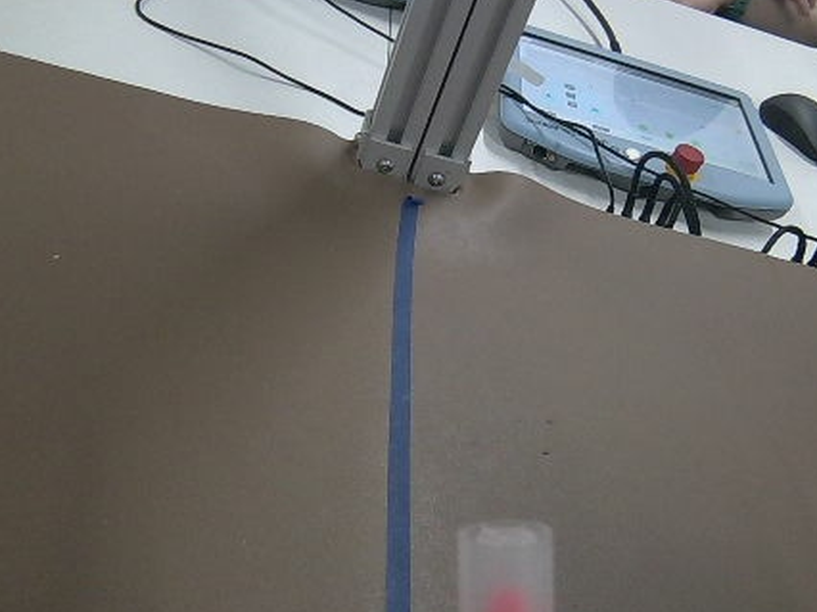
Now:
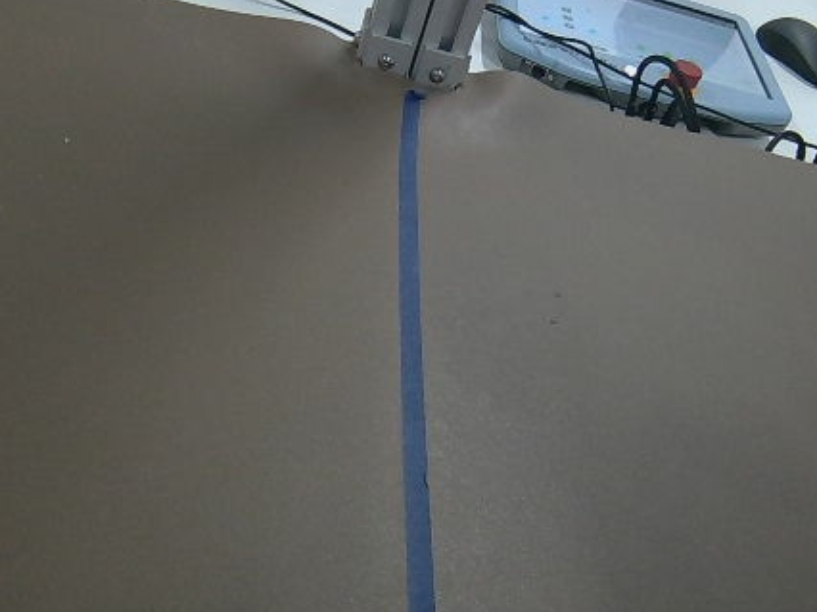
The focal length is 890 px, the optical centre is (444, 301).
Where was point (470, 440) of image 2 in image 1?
[456, 592]
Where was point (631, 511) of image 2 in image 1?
out of view
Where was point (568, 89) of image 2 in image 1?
[569, 171]
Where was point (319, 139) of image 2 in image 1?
[313, 250]
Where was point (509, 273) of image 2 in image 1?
[501, 398]
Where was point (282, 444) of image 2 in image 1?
[261, 601]
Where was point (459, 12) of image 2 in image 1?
[461, 117]
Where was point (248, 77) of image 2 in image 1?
[244, 182]
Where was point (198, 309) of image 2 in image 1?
[181, 447]
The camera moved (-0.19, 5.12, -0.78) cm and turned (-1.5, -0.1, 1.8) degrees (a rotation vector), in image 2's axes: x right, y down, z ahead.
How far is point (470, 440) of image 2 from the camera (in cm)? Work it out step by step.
In image 1: (456, 592)
Lens distortion: small
Without the rotation = (456, 592) rotated by (1.5, 0.1, -1.8) degrees = (466, 566)
Shift in y = 566 - 440 = 126 px
Pixels from centre = 566 - 301 = 265 px
Depth = (focal length × move down - pixels from centre × move ahead) / shift = (890 × 5.12 - 265 × (-0.78)) / 126 = (4556.8 - (-206.7)) / 126 = 4763.5 / 126 = 37.8 cm
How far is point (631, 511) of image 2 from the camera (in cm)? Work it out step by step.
In image 1: out of view, so can't triangulate
Estimated depth ≈ 37.6 cm
